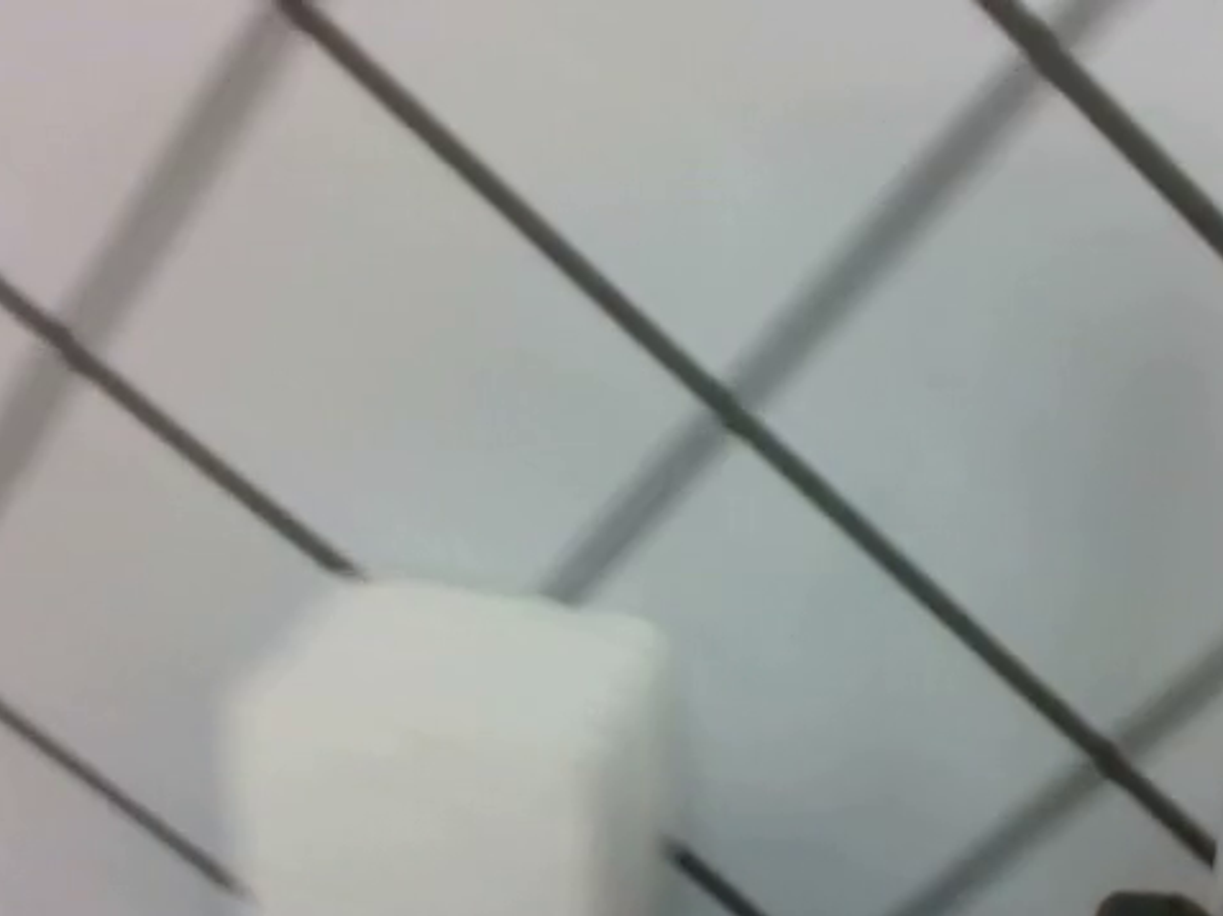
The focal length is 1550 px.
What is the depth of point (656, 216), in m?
0.159
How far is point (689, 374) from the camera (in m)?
0.165
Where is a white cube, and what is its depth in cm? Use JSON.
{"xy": [451, 791], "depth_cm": 15.6}
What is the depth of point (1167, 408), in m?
0.157
